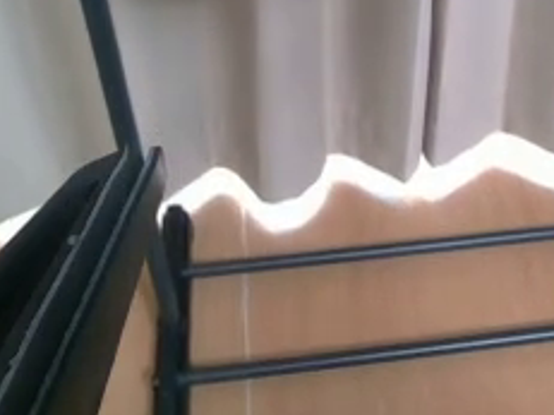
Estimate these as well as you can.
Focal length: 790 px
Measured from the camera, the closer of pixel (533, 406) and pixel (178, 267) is pixel (533, 406).
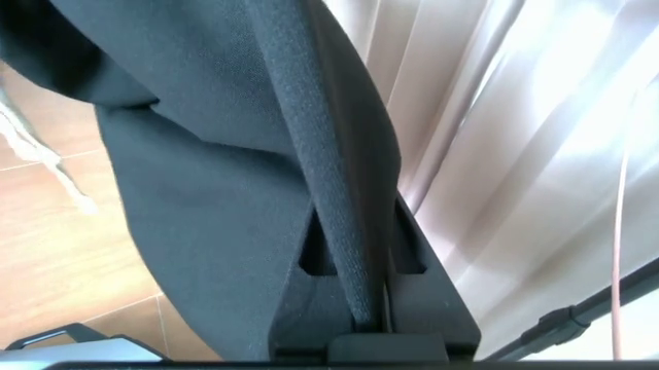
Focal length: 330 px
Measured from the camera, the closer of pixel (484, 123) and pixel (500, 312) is pixel (484, 123).
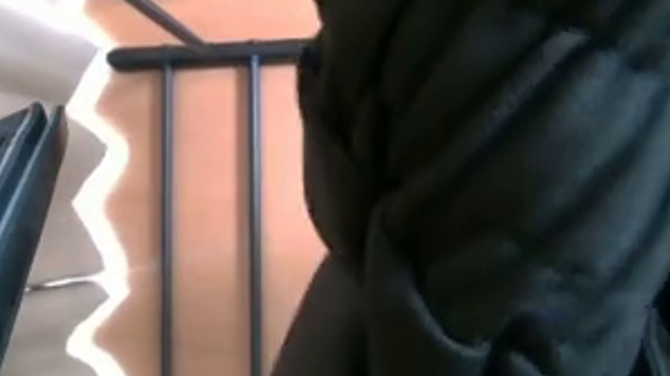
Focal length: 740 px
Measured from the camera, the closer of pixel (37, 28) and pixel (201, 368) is pixel (37, 28).
